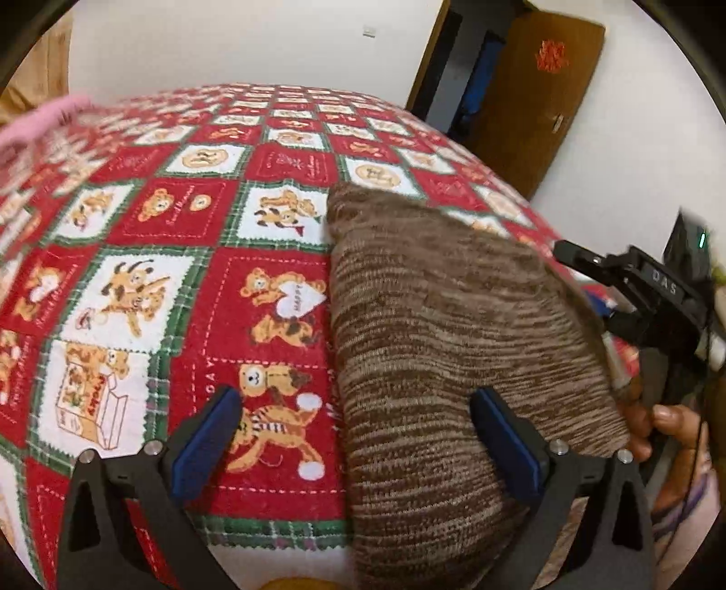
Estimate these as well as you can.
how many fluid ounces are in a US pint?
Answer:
There are 16 US fluid ounces in a US pint.
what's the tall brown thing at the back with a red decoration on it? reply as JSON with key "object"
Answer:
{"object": "door"}
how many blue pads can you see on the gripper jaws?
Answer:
Two
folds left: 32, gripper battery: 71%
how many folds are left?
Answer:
32 folds
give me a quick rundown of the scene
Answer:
A brown streaky piece of fabric lies on a red and white patchwork cover printed with cartoon bears. Two dark gripper jaws reach in from the bottom, and a hand and a black device are at the right. Behind are pale walls and an open brown door.
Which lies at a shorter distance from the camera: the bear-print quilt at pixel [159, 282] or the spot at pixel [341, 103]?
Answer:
the bear-print quilt at pixel [159, 282]
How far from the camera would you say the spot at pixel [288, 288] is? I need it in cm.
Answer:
15.1 centimeters
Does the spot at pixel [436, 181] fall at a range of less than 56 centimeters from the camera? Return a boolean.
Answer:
true
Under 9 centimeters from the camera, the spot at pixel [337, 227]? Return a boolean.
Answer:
false
